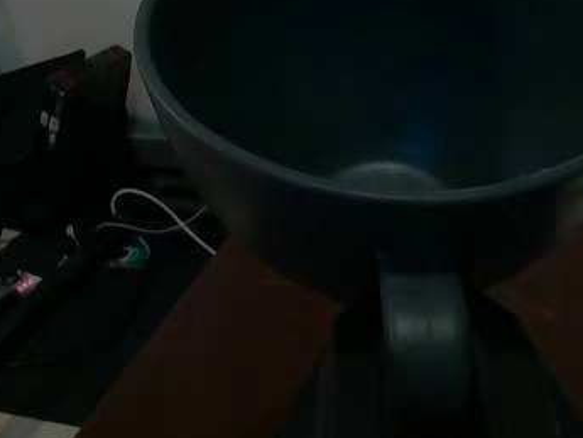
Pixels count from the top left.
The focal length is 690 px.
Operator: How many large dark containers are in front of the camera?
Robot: Just one.
Operator: Where along the depth axis is the bowl near (409, 80), counting from the camera (centimeters)? Round it.
Robot: 17 cm
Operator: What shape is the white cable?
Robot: The white cable bends into a curved loop.
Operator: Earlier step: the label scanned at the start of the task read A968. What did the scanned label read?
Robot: The scanned label read A968.
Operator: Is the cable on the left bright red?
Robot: No, it's white.
